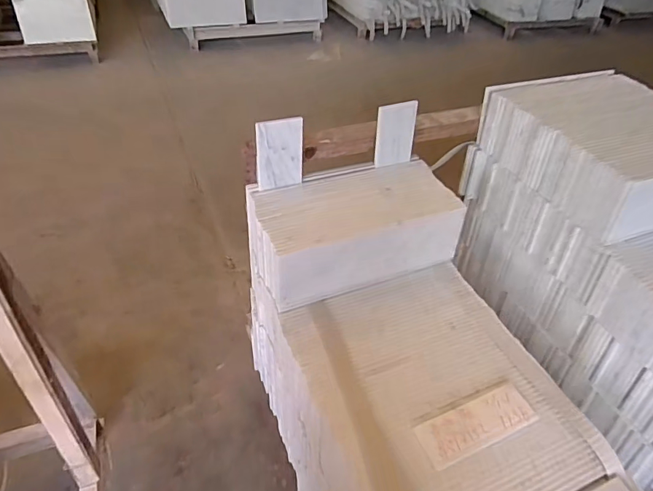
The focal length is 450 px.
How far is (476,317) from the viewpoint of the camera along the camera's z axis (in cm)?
99.4

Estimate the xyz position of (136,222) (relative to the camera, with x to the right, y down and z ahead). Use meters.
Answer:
(-0.946, -0.116, 2.225)

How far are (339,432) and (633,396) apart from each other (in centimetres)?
65.1

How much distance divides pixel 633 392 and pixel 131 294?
65.69 inches

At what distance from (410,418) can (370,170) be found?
0.569 m

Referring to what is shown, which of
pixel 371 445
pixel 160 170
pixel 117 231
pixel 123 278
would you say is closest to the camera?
pixel 371 445

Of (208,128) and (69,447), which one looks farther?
(208,128)

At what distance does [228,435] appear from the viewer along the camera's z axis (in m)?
1.384

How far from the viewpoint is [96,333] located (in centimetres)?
167.2

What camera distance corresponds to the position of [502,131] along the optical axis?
1.131 meters

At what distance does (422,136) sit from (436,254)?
0.332m

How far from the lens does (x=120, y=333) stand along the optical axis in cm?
167.8

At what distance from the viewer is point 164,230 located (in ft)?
7.045

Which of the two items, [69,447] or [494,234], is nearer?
[69,447]

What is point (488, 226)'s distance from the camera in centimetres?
124.9

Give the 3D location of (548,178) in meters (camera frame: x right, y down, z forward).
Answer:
(0.511, -0.155, 1.048)

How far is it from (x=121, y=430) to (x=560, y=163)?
1.418 metres

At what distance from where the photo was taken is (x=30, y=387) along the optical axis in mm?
882

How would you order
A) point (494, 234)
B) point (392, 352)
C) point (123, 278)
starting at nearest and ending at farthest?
1. point (392, 352)
2. point (494, 234)
3. point (123, 278)

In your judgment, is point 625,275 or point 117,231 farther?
point 117,231

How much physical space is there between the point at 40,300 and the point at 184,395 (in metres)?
0.938

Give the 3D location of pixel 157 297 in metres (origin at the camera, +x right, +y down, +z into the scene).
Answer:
(-0.684, 0.208, 1.815)

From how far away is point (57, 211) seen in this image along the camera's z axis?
223.7 centimetres
